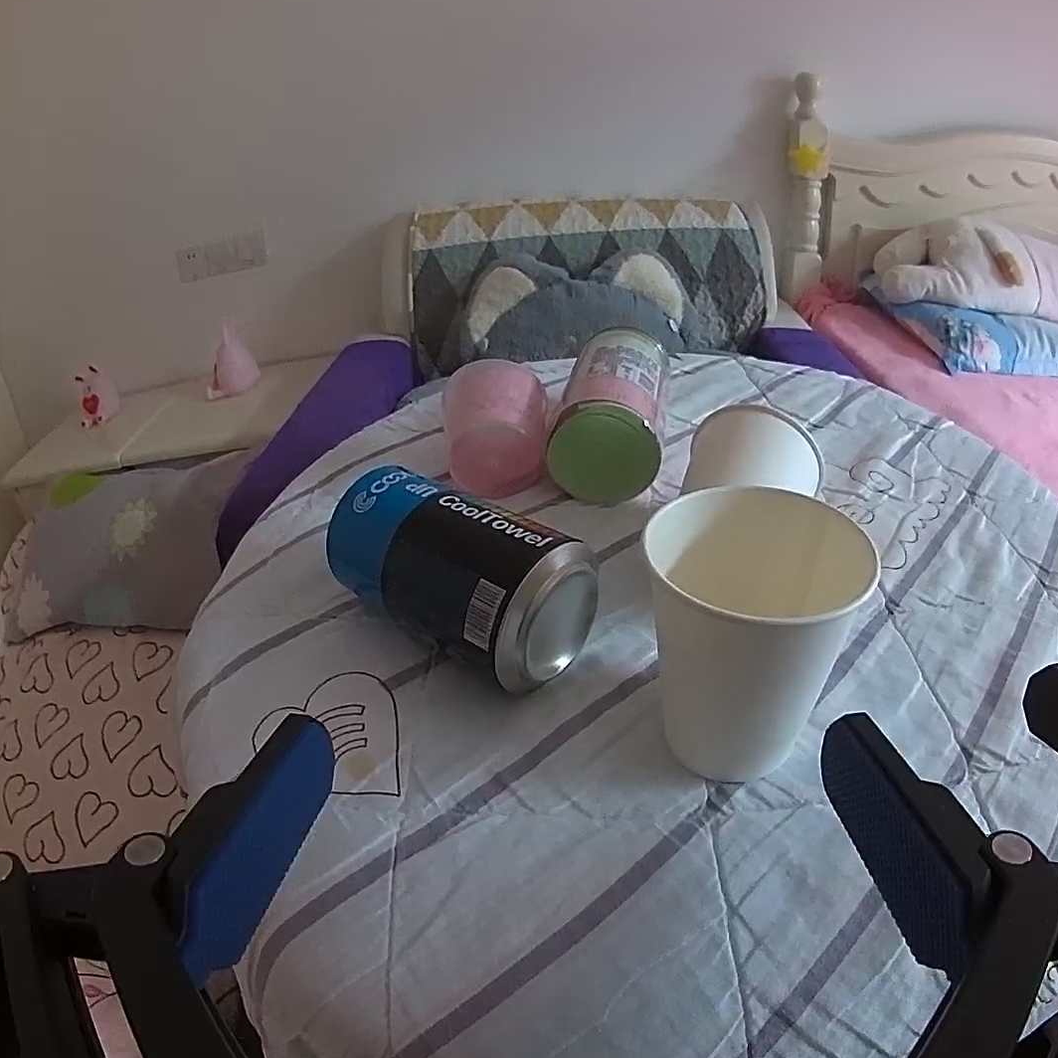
Input: Locate the pink cup and estimate the distance from the camera (m).
Output: <493, 424>, 0.331 m
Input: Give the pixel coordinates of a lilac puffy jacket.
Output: No lilac puffy jacket in view
Input: Give a pixel on the green-lidded jar, and its distance along the optical axis in m.
Output: <613, 419>, 0.320 m
Input: will need to grip the blue-black CoolTowel can, how wide is it
Output: 0.057 m
